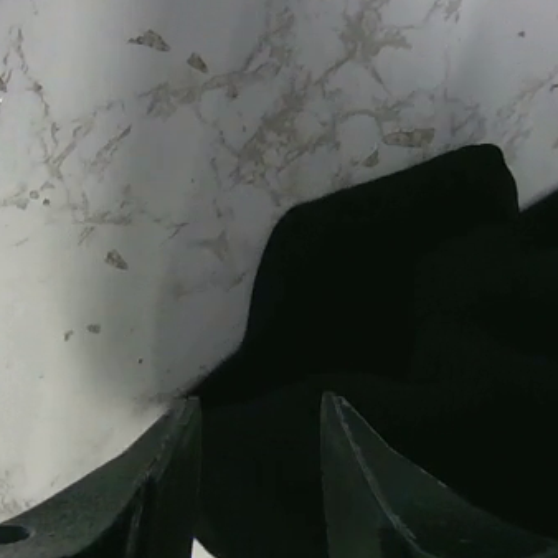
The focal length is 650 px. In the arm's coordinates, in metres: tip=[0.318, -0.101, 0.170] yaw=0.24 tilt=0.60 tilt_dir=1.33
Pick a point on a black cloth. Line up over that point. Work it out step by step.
Black cloth: at (411, 294)
Going straight down, the gripper lands at: (154, 254)
Offset right in the image ~ 0.116 m
Offset up in the image ~ -0.022 m
Image right, in the arm's axes = (cos(yaw), sin(yaw)) = (cos(0.24), sin(0.24)) = (0.971, 0.238)
Image up, in the arm's axes = (-sin(yaw), cos(yaw)) = (-0.238, 0.971)
Move = offset right * image right + offset up * image up = 0.116 * (0.971, 0.238) + (-0.022) * (-0.238, 0.971) = (0.118, 0.006) m
New position = tip + move = (0.318, -0.101) + (0.118, 0.006) = (0.436, -0.095) m
Distance to move = sqrt(0.118**2 + 0.006**2) = 0.118 m
Already lined up (within 0.02 m)? 0.118 >= 0.02, so no
